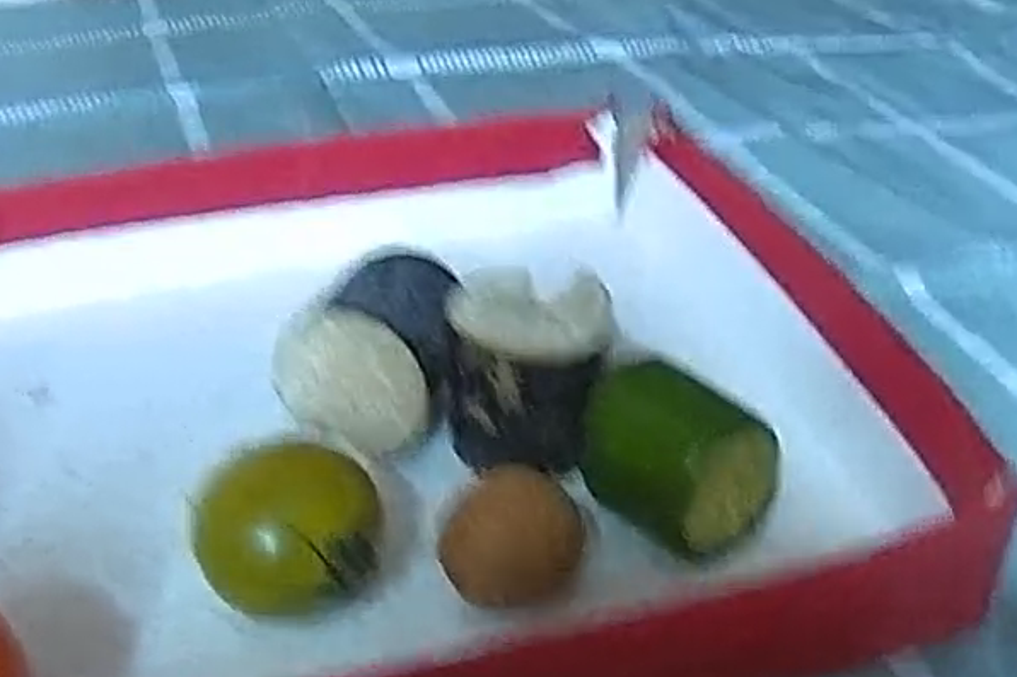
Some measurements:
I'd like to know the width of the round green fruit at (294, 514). Maybe 0.033 m.
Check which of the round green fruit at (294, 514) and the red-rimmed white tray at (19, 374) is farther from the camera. The red-rimmed white tray, I'd say.
